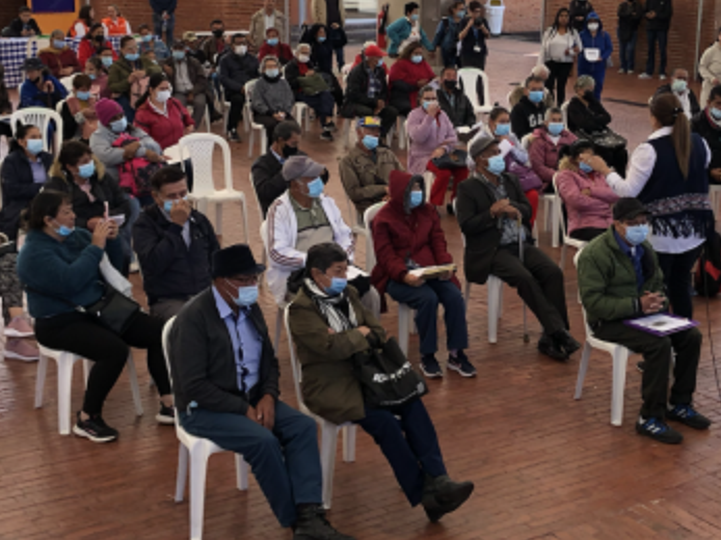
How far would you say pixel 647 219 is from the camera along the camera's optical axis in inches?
345

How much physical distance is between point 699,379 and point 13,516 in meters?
4.65

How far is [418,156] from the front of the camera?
13341mm

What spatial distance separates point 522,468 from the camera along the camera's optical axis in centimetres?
779

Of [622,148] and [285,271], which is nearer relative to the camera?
[285,271]

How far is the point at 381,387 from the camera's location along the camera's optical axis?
7009 mm

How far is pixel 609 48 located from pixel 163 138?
34.6ft

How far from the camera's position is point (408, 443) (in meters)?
7.24

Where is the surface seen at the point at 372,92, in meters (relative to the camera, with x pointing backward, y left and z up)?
(-17.24, -0.16, 2.23)

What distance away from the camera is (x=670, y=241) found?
9316mm

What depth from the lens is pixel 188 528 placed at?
277 inches

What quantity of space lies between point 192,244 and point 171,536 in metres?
2.26

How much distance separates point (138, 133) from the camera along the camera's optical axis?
12.4 meters

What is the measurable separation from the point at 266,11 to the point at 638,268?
14.6 metres

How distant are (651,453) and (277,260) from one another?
276 centimetres

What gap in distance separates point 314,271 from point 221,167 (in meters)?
10.3

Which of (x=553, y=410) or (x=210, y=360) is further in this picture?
(x=553, y=410)

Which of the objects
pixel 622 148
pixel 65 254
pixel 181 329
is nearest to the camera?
pixel 181 329

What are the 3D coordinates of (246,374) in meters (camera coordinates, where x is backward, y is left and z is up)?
(-7.05, 0.58, -0.53)

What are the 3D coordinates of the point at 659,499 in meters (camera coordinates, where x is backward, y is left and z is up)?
(-7.37, -1.63, -1.25)

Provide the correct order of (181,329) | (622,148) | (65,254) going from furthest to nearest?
(622,148), (65,254), (181,329)

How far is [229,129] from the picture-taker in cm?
1920
